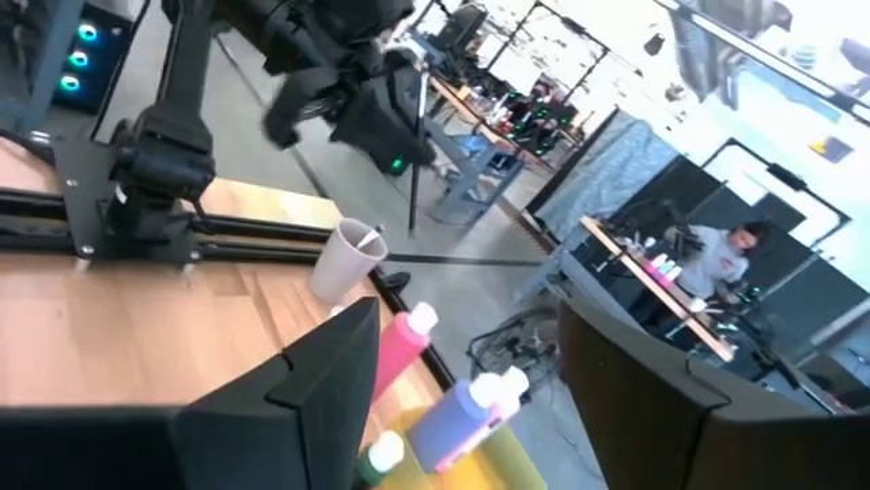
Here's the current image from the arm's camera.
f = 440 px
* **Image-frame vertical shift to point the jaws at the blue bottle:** down
